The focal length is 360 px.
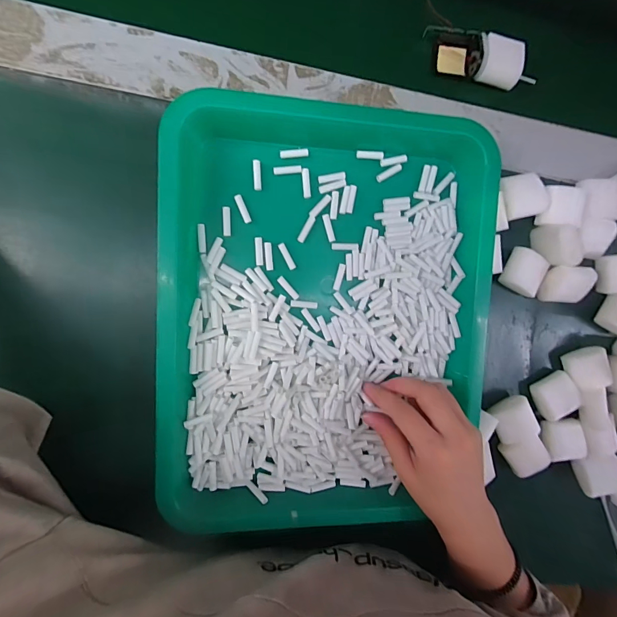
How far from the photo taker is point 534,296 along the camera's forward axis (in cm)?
32.3

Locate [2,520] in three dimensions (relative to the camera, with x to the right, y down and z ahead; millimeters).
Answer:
(-162, 113, 190)

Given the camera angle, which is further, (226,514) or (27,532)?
(226,514)

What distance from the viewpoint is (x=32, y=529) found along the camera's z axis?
0.655 ft

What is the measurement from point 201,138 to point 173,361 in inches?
6.57

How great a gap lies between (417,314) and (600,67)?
4.043ft

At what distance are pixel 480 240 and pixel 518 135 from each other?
113 millimetres

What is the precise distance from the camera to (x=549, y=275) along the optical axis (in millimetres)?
321

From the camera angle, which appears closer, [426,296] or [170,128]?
[170,128]

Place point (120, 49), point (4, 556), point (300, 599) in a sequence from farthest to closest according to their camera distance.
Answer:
point (120, 49) > point (300, 599) > point (4, 556)

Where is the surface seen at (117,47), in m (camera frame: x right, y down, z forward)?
(-0.143, -0.197, 0.269)

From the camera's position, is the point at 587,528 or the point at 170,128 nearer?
the point at 170,128

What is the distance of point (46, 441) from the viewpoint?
0.898ft

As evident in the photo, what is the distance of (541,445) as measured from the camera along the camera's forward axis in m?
0.331

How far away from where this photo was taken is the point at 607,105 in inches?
39.15

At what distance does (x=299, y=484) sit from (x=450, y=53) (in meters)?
0.398

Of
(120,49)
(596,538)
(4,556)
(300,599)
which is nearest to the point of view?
(4,556)

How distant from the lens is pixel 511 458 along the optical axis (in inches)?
13.13

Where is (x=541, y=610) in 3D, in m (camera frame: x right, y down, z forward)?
(0.196, 0.253, 0.300)

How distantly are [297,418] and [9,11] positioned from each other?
1.220 ft

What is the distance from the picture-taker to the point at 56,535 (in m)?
0.209

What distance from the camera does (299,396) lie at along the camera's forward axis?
0.295 meters

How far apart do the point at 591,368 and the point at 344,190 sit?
28.5cm
